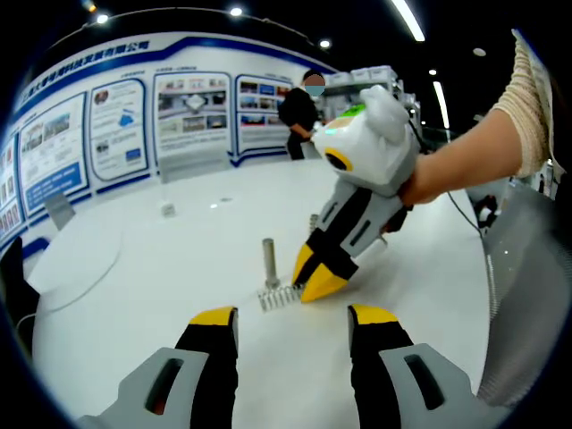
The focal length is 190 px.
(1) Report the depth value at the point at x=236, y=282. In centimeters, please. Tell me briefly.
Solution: The estimated depth of the point at x=236, y=282 from the camera is 21.0 centimeters.
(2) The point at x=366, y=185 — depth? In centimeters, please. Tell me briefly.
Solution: Measured from the camera, the point at x=366, y=185 is 15.7 centimeters away.
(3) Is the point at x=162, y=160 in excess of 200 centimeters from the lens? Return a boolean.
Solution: false
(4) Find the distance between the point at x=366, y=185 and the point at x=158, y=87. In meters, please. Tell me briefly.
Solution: The distance separating the point at x=366, y=185 and the point at x=158, y=87 is roughly 2.317 meters.
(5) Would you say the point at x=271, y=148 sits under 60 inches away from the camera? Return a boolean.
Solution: false
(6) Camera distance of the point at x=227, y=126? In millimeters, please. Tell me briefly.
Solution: In camera coordinates, the point at x=227, y=126 has a depth of 2033 millimeters.
